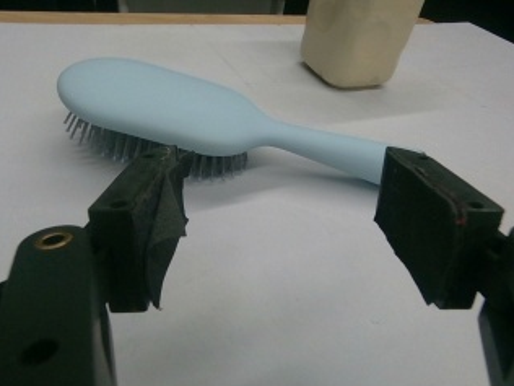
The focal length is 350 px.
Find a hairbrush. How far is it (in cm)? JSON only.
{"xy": [196, 114], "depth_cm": 19.9}
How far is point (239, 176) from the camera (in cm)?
22.7
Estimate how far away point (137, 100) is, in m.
0.192
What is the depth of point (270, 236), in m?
0.193
